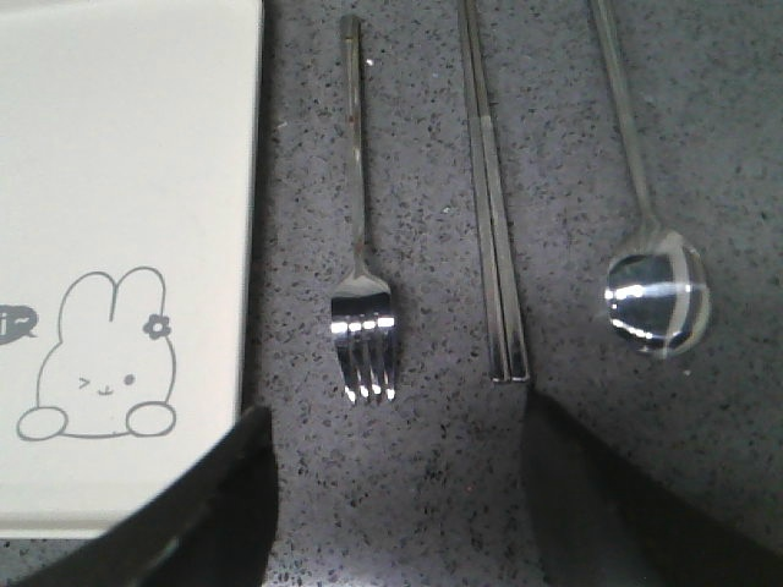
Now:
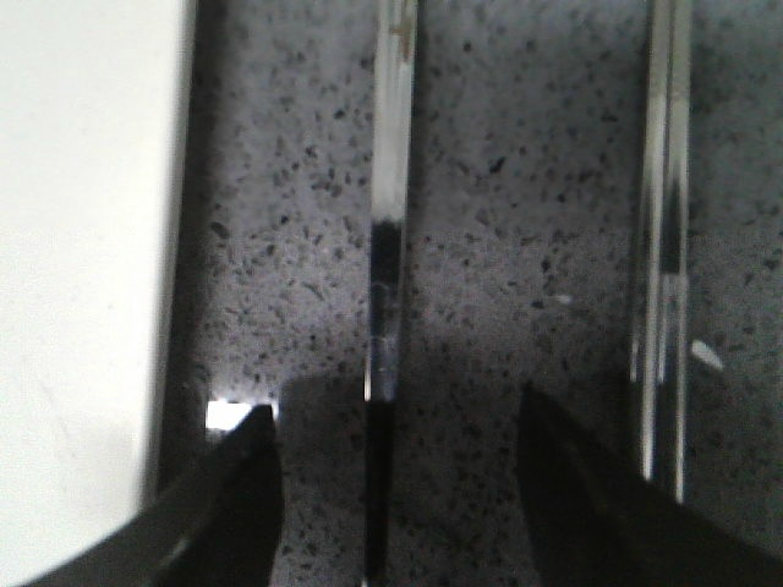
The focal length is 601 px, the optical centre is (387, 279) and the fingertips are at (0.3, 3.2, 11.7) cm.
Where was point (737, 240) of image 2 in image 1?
[514, 102]
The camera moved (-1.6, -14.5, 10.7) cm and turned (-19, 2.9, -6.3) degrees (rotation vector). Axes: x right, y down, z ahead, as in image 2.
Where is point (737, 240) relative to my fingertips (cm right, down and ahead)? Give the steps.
In image 1: (514, 102)
Lens distortion: small
Without the rotation = (514, 102) rotated by (19, -2.9, 6.3) degrees = (535, -127)
Parallax in y = -127 - 240 = -367 px
Pixels from centre = -127 - 279 = -406 px
Depth = (focal length * move down - pixels from centre * move ahead) / parallax = (601 * (-14.5) - (-406) * 10.7) / (-367) = (-8714.5 - (-4344.2)) / (-367) = -4370.3 / (-367) = 11.9 cm
Right of the camera = (x - centre x) * depth / focal length = (737 - 387) * 11.9 / 601 = 6.9 cm
Down from the camera = (y - centre y) * depth / focal length = (240 - 279) * 11.9 / 601 = -0.8 cm
From the fingertips = (right, down, depth) - fingertips = (6.9, -0.8, 11.9) - (0.3, 3.2, 11.7) = (6.6, -4.0, 0.2) cm
If I closed now, would that point be between the fingertips? no
